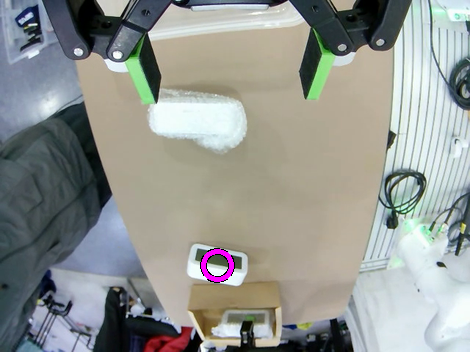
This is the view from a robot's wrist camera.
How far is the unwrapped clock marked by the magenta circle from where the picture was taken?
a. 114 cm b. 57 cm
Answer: b. 57 cm
